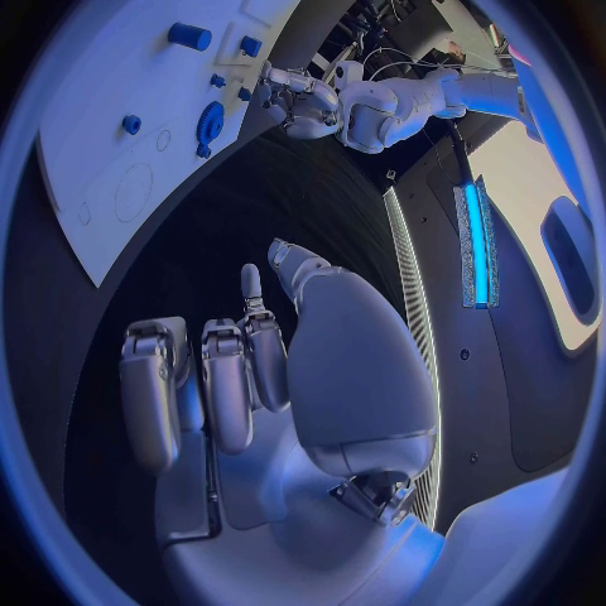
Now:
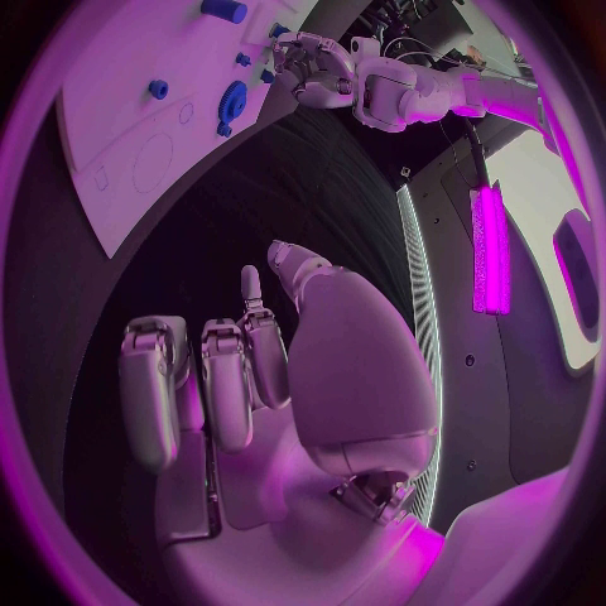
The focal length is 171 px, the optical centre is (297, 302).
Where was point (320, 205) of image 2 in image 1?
[306, 214]
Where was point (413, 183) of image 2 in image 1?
[399, 185]
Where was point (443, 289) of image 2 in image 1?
[434, 287]
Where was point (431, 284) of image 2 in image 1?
[421, 283]
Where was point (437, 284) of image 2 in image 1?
[427, 283]
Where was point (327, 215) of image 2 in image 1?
[314, 224]
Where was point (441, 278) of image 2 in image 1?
[430, 276]
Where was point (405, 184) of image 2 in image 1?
[392, 187]
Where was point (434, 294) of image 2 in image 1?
[425, 293]
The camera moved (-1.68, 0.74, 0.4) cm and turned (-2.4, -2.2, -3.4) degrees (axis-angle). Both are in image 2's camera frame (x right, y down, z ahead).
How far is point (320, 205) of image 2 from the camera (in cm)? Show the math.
Match in image 1: (306, 214)
Lens distortion: too large to triangulate
Depth by eye ≈ 109.2 cm
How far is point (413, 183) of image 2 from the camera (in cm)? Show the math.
Match in image 1: (399, 185)
Lens distortion: too large to triangulate
Depth by eye ≈ 235.2 cm
